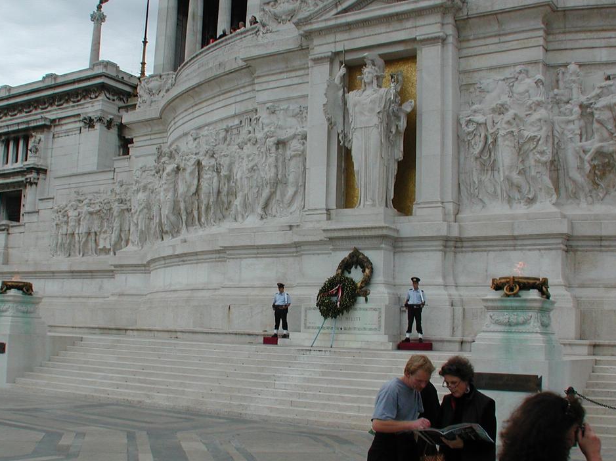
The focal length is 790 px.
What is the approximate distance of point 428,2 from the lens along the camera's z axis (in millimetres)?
21531

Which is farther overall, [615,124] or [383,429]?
[615,124]

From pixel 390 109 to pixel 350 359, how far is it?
746 centimetres

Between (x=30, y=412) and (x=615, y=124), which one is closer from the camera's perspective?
(x=30, y=412)

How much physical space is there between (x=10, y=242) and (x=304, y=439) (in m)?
30.3

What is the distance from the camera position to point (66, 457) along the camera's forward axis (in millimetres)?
10499

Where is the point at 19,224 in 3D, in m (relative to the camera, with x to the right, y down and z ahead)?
(-14.30, -0.29, 38.83)

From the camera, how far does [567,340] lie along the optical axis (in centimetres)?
1804

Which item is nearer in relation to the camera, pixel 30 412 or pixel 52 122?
pixel 30 412

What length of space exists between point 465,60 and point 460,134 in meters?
2.23

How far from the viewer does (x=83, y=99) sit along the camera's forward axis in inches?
2370

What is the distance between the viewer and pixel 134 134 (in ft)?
113

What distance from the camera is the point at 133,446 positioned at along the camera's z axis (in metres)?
11.6

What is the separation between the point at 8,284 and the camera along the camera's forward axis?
21.9 m

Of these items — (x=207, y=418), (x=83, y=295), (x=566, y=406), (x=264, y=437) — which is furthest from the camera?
(x=83, y=295)

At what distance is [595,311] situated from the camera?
62.6 ft

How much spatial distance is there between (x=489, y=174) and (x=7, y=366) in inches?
540

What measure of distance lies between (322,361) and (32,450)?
7.74 meters

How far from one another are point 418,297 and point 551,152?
5224 mm

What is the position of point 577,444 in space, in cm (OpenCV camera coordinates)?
(142, 113, 415)

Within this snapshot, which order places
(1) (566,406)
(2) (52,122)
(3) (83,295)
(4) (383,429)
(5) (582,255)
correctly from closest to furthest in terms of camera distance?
(1) (566,406), (4) (383,429), (5) (582,255), (3) (83,295), (2) (52,122)

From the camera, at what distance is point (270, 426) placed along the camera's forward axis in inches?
561

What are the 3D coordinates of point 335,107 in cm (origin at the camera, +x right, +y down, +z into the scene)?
(77, -349, 2245)
